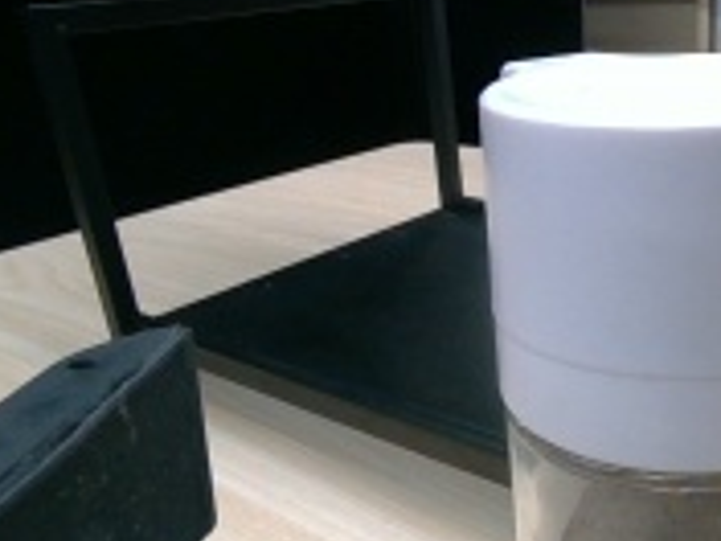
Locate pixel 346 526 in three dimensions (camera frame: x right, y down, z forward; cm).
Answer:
(-0.3, 7.5, 26.4)

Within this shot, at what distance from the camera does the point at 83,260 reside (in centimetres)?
54.4

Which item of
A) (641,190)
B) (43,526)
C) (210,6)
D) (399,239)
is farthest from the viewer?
(399,239)

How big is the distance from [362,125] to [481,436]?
53.90 inches

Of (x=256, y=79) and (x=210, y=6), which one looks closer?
(x=210, y=6)

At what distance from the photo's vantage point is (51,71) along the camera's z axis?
0.358 metres

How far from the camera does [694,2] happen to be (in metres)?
1.709

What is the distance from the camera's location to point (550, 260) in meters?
0.121

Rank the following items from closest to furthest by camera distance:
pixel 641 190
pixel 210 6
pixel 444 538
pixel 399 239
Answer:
pixel 641 190, pixel 444 538, pixel 210 6, pixel 399 239

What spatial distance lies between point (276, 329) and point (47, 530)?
0.314 m

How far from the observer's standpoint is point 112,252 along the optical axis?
386 mm

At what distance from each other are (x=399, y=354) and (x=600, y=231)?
0.783 feet

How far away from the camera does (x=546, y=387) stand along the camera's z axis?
0.130 meters

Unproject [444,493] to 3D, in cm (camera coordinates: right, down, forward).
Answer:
(2.6, 6.8, 27.2)

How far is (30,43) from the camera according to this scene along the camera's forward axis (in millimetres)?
358

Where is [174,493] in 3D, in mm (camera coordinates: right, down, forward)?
(-18, 22, 92)

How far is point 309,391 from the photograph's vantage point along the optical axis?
0.333m

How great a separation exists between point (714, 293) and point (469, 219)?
15.33 inches

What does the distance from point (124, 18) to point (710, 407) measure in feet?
0.994

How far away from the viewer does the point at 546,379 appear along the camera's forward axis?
0.130 meters

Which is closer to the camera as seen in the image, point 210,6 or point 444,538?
point 444,538

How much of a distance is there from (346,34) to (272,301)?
120.9 cm

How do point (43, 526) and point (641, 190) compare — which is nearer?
point (43, 526)
